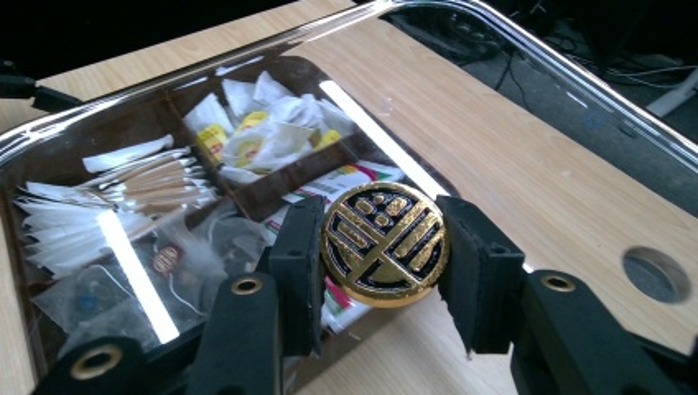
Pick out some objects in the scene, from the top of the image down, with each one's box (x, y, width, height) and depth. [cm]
- white paper packet: [254, 71, 41, 34], 33.9 cm
- white paper packet: [222, 79, 41, 41], 32.7 cm
- white paper packet: [184, 94, 50, 41], 31.5 cm
- white paper packet: [268, 94, 60, 38], 31.1 cm
- white paper packet: [318, 99, 36, 38], 31.5 cm
- white paper packet: [222, 122, 92, 51], 29.0 cm
- white paper packet: [82, 135, 92, 38], 28.8 cm
- white paper packet: [219, 165, 43, 21], 26.8 cm
- white paper packet: [15, 198, 89, 18], 24.1 cm
- clear plastic bag: [194, 207, 74, 69], 22.4 cm
- clear plastic bag: [33, 265, 99, 67], 20.3 cm
- clear plastic bag: [59, 298, 101, 59], 19.6 cm

